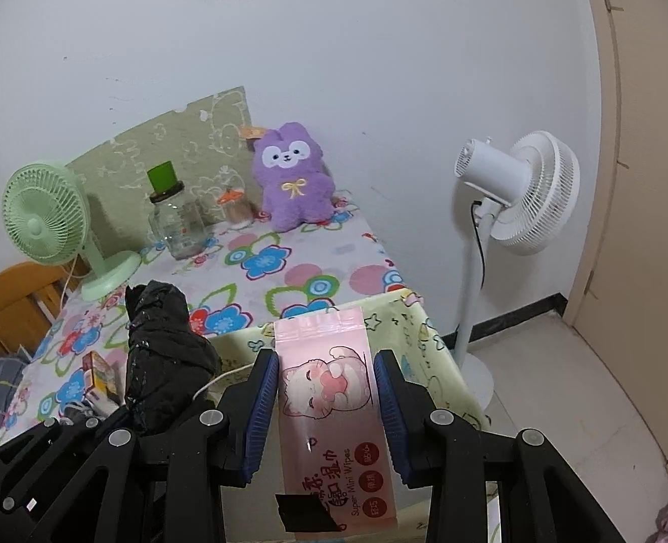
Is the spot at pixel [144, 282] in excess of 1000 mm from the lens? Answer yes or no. No
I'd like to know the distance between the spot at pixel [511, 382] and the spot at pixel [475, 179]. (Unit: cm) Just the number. 78.4
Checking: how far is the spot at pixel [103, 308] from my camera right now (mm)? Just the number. 469
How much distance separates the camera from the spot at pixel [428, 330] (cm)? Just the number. 18.3
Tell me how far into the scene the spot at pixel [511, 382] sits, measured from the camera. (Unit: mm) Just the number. 942
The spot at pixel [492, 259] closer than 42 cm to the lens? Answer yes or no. No
